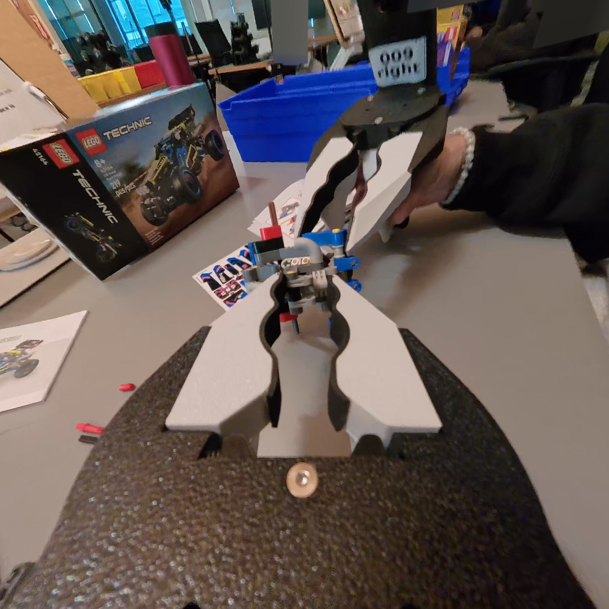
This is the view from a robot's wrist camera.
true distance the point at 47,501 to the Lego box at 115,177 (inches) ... 11.7
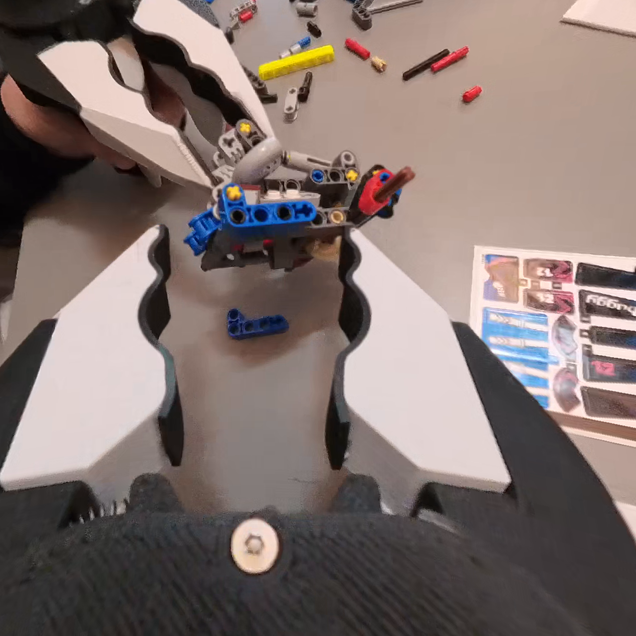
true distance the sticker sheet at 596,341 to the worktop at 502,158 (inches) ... 4.0
